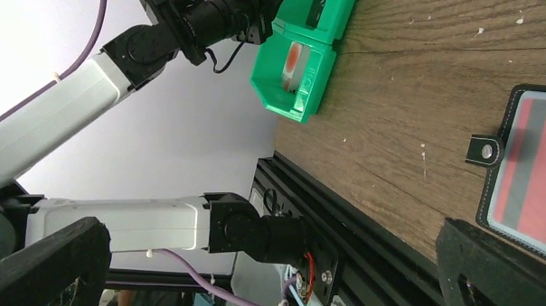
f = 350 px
Question: In the direction the gripper is pointing, how far off is the holder at [515, 204] in cm?
Answer: 11.1

Question: I'm aiming for the holder at [515, 204]: left or right from here?
Answer: right

